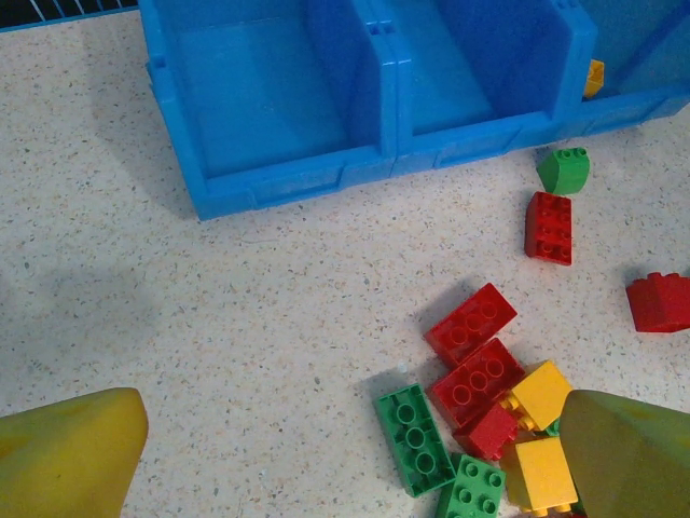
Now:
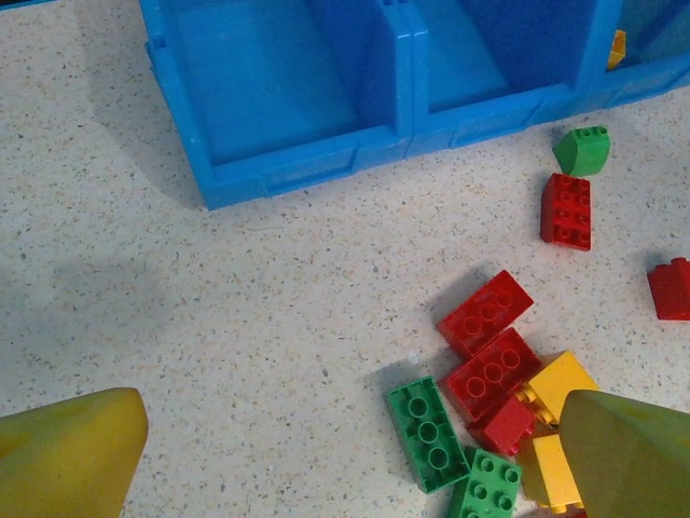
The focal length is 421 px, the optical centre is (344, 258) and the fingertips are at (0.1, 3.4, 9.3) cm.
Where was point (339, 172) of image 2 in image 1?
[326, 188]
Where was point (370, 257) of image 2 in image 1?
[361, 269]
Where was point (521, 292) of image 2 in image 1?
[505, 304]
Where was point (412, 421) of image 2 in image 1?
[400, 427]
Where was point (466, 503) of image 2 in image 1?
[451, 507]
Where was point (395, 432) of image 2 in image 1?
[383, 438]
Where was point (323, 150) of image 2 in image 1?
[311, 167]
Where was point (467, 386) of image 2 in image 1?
[453, 394]
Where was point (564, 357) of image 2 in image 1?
[546, 367]
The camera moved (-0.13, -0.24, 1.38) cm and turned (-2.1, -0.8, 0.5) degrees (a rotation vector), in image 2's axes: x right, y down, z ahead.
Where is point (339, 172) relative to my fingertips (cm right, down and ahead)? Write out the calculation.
Match in image 1: (326, 188)
Lens distortion: small
Without the rotation = (326, 188) rotated by (2.1, 0.8, -0.5) degrees = (331, 172)
Parallax in x = 331 − 339 = -8 px, too small to triangulate
Depth ≈ 31.9 cm
Right of the camera = (x − centre x) × depth / focal length = (339 − 344) × 31.9 / 421 = -0.4 cm
Down from the camera = (y − centre y) × depth / focal length = (172 − 258) × 31.9 / 421 = -6.5 cm
Offset = (right, down, depth) − fingertips = (-0.4, -6.5, 31.9) − (0.1, 3.4, 9.3) = (-0.5, -9.9, 22.6) cm
Would the fingertips close on that exact spot? no
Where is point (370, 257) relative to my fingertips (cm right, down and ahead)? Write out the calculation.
Match in image 1: (361, 269)
Lens distortion: small
Without the rotation = (361, 269) rotated by (2.1, 0.8, -0.5) degrees = (367, 253)
Parallax in y = 253 − 257 = -4 px, too small to triangulate
Depth ≈ 32.5 cm
Right of the camera = (x − centre x) × depth / focal length = (370 − 344) × 32.5 / 421 = 2.0 cm
Down from the camera = (y − centre y) × depth / focal length = (257 − 258) × 32.5 / 421 = -0.1 cm
Offset = (right, down, depth) − fingertips = (2.0, -0.1, 32.5) − (0.1, 3.4, 9.3) = (1.9, -3.5, 23.2) cm
Would the fingertips close on that exact spot? no
